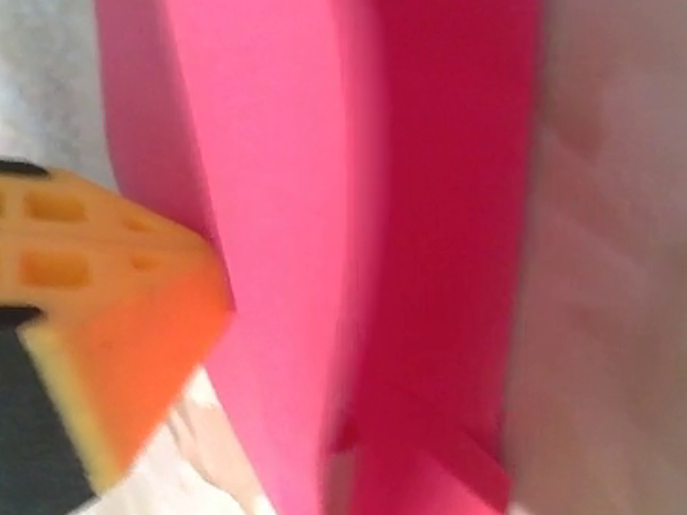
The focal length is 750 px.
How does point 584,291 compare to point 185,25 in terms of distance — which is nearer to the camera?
point 584,291

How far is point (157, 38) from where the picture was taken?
12.1 centimetres

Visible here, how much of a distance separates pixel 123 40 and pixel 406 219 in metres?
0.07

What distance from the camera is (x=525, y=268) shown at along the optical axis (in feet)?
0.27

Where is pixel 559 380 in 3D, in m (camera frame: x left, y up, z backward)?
(-0.024, -0.014, -0.082)

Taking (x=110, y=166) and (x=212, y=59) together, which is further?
(x=110, y=166)

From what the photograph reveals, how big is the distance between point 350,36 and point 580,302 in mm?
38

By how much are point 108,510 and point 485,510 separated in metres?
0.17

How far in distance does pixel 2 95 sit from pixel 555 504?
16.1cm

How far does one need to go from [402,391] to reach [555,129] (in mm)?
35

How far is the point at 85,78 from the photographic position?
0.484ft

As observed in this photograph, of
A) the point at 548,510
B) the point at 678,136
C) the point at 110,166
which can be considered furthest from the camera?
the point at 110,166

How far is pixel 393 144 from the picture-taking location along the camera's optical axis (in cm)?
8.1

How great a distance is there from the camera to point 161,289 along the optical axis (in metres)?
0.11

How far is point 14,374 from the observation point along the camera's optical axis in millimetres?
89

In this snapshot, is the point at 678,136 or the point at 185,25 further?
the point at 185,25

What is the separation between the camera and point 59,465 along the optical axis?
3.74 inches

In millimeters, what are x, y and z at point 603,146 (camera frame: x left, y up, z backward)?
(-24, 10, -71)

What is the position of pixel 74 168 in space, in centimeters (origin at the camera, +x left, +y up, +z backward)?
(6.0, 2.0, -16.5)

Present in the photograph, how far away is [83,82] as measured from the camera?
149 millimetres

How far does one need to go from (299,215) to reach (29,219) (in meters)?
0.05

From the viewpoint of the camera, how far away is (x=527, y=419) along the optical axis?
0.09m

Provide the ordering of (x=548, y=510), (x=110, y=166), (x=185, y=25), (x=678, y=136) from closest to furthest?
(x=678, y=136) → (x=548, y=510) → (x=185, y=25) → (x=110, y=166)
